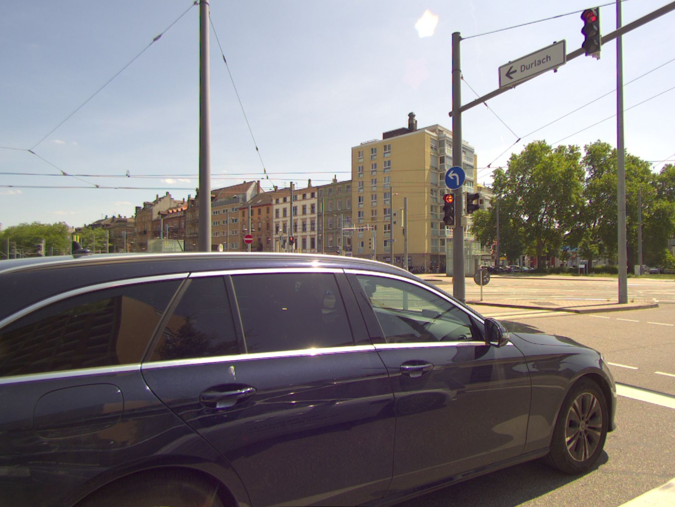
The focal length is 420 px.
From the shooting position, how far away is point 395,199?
72.1m

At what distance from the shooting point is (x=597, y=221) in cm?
6506

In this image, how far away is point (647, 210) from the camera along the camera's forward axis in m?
60.7

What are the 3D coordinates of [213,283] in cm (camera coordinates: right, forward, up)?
(-57, 189, -13)

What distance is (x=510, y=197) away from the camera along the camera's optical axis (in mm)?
64322

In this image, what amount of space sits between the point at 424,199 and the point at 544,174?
17887 mm

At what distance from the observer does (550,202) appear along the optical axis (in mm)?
62414

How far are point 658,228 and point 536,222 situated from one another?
17.1 m

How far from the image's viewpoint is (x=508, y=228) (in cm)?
6820

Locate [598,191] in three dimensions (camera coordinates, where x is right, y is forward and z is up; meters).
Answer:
(39.56, 64.05, 9.01)

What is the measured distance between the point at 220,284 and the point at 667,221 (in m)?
79.1

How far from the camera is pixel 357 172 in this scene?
258ft

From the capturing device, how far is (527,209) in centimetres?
6289

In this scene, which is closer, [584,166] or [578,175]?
[578,175]

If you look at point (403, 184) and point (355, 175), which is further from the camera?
point (355, 175)

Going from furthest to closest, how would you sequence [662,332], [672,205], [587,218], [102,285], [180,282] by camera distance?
[672,205]
[587,218]
[662,332]
[180,282]
[102,285]

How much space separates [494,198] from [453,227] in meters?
12.0

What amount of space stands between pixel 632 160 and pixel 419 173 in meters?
36.9

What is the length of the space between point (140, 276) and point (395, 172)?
7216cm

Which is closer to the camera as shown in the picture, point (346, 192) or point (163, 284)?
point (163, 284)

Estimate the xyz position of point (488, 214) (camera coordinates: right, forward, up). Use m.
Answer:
(24.93, 69.25, 6.15)

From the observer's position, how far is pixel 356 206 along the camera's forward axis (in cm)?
7772

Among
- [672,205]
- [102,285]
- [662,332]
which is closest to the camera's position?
[102,285]
